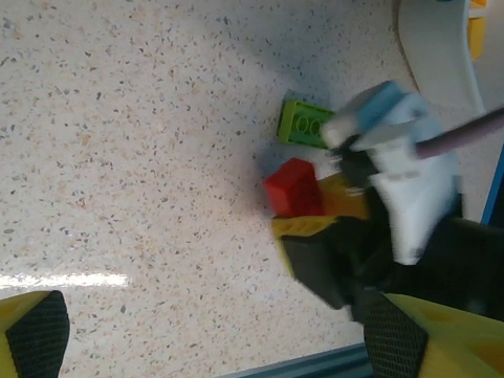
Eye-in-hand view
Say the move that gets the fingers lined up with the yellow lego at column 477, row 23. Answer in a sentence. Go 26.0 cm right and 1.4 cm up.
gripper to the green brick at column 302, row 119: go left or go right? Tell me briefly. Going by the photo, right.
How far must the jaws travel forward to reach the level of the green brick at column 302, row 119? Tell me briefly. 22.2 cm from the fingertips.
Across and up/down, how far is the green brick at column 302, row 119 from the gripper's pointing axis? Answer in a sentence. Go 6.4 cm right and 3.7 cm down.
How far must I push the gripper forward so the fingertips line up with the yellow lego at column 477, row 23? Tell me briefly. About 36.3 cm, forward only.
